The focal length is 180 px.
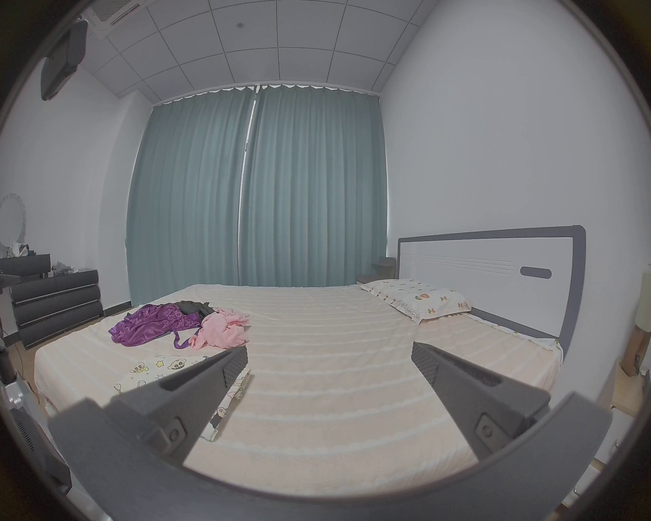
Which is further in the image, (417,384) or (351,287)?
(351,287)

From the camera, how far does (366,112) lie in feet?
5.959

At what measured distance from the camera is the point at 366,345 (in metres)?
0.581

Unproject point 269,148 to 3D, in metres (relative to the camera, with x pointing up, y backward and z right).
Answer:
(1.254, -1.697, -0.620)

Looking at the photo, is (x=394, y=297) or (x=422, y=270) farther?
(x=422, y=270)

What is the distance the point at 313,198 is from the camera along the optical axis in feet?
5.993

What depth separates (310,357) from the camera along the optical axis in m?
0.512

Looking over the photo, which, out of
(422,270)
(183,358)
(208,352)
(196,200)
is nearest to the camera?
(183,358)

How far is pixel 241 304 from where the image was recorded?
1001mm

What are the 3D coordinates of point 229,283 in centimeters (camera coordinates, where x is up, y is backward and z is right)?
(-24.1, -174.5, -102.9)

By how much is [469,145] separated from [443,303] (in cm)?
96.7

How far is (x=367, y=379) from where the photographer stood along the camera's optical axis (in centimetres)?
40.9

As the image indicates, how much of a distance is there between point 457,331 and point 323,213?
5.227 ft

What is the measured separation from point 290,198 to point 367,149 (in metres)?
1.104

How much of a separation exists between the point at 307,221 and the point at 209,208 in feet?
3.649

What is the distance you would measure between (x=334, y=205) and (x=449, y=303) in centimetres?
145.8

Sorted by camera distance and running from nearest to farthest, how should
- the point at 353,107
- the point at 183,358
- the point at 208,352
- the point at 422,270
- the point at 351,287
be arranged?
the point at 183,358, the point at 208,352, the point at 422,270, the point at 351,287, the point at 353,107

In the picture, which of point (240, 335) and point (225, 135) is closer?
point (240, 335)

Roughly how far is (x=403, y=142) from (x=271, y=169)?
140.9 centimetres

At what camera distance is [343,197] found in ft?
6.109

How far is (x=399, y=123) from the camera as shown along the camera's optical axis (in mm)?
1487

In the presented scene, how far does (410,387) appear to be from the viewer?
35.7 centimetres

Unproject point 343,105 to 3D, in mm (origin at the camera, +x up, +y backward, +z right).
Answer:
(1977, -1777, 231)
